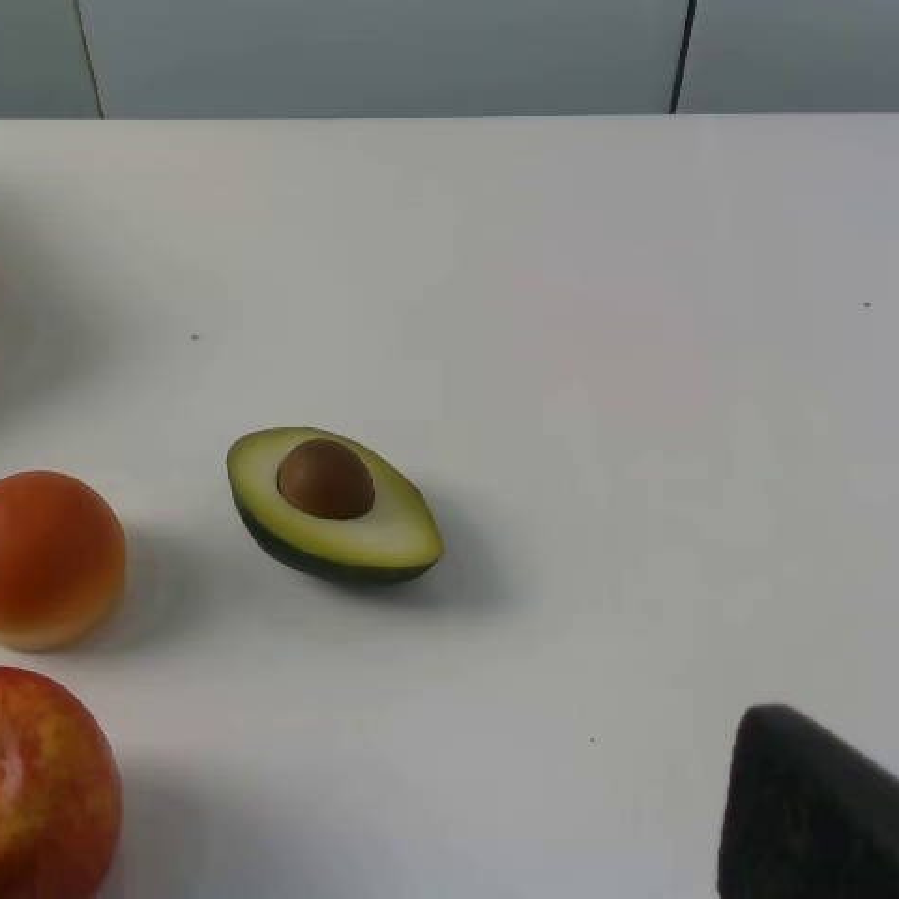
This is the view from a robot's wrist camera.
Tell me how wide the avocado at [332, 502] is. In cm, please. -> About 5.5 cm.
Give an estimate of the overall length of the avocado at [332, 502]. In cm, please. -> My estimate is 8.4 cm.
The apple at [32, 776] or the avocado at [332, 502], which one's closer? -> The apple, I think.
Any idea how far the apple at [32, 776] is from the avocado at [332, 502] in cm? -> I get 15.2 cm.
